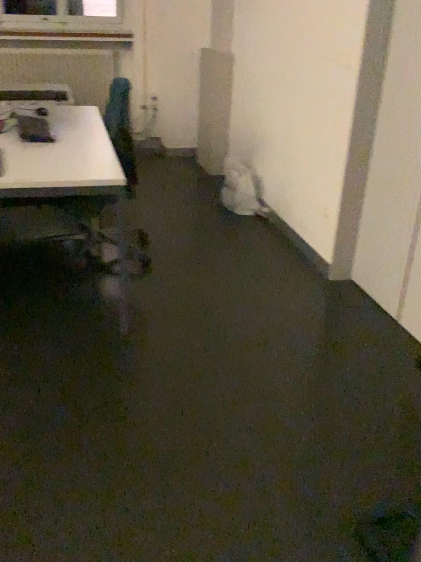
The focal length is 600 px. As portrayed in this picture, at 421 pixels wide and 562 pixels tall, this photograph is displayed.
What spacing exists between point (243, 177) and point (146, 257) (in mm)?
1262

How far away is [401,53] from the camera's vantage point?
2.66 meters

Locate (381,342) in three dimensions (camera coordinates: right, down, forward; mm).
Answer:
(779, 279, 2740)

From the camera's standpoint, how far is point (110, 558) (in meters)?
1.65

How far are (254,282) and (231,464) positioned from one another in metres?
1.39

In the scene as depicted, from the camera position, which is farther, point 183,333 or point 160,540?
point 183,333

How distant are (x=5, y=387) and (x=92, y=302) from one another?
2.44 ft

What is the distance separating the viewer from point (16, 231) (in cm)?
368

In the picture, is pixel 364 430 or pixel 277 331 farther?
pixel 277 331

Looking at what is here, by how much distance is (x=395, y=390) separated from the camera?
241cm

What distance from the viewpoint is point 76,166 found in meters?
2.56

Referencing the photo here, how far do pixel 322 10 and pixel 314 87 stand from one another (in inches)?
15.3

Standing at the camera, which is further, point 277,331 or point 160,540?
point 277,331

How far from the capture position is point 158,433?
6.95 ft

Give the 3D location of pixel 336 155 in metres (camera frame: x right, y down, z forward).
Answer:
(0.66, -0.66, 3.14)

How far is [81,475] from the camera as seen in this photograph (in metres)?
1.92

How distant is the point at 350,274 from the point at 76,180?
159 cm

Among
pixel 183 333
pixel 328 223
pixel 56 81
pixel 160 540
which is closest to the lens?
pixel 160 540

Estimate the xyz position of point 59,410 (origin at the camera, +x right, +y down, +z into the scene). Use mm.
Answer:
(-554, 473, 2204)

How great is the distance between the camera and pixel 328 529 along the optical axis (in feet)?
5.80

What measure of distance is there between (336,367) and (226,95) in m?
2.91

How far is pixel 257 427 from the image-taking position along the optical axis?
7.11 ft

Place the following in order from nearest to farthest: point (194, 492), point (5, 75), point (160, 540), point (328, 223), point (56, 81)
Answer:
point (160, 540), point (194, 492), point (328, 223), point (5, 75), point (56, 81)
